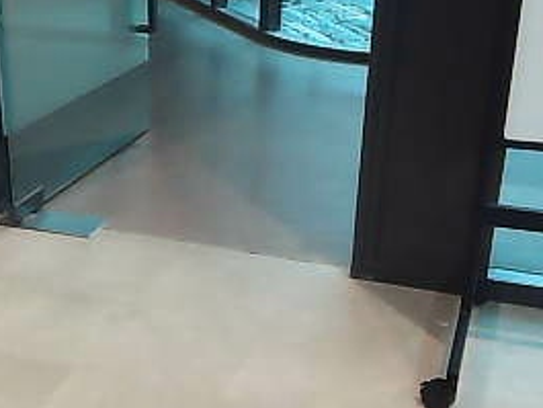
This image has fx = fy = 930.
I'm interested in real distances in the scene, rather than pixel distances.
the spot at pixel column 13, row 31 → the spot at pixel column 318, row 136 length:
4 feet
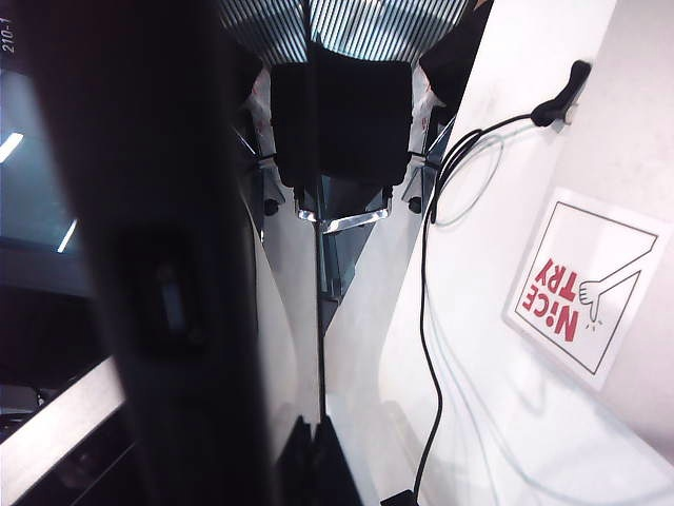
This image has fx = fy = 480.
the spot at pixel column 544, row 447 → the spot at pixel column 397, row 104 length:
5 feet
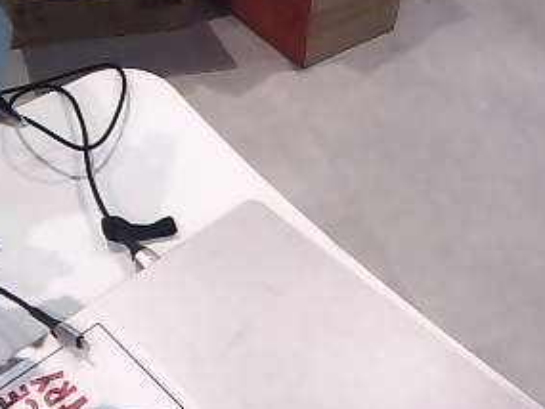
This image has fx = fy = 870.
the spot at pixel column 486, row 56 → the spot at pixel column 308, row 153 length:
2 feet
